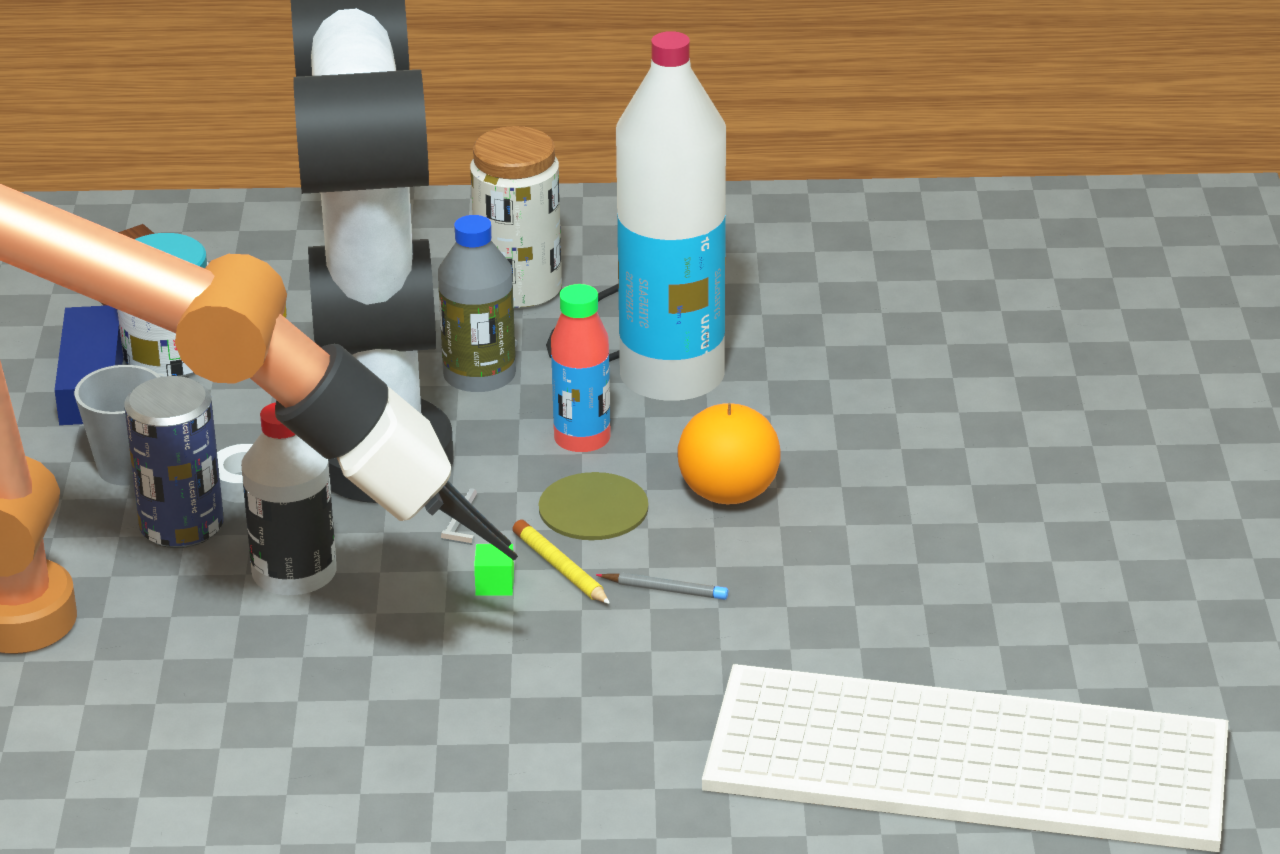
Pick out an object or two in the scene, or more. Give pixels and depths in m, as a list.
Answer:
- coaster [593,506]: 2.498 m
- pen [667,585]: 2.407 m

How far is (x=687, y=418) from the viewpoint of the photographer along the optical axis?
102.60 inches

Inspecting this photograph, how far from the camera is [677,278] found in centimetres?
256.1

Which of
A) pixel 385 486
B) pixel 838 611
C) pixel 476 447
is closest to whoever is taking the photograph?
pixel 385 486

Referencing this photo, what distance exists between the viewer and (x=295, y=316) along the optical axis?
107.94 inches

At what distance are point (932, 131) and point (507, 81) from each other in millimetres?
632

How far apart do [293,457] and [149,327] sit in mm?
325

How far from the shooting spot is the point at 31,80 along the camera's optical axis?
15.336ft

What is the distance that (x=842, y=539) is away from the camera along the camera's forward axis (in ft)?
8.089

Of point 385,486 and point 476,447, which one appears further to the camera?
point 476,447

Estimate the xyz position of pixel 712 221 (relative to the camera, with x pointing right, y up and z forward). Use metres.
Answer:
(0.058, 0.165, 2.548)

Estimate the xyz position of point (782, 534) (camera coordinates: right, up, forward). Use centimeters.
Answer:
(11.1, -8.4, 247.2)

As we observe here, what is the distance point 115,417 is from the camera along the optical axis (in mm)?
2486

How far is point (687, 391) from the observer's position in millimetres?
2625

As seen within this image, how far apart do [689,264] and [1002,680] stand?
0.455 meters

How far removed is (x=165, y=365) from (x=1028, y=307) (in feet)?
2.427

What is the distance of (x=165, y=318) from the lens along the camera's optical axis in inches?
85.09

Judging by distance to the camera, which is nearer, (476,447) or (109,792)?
(109,792)
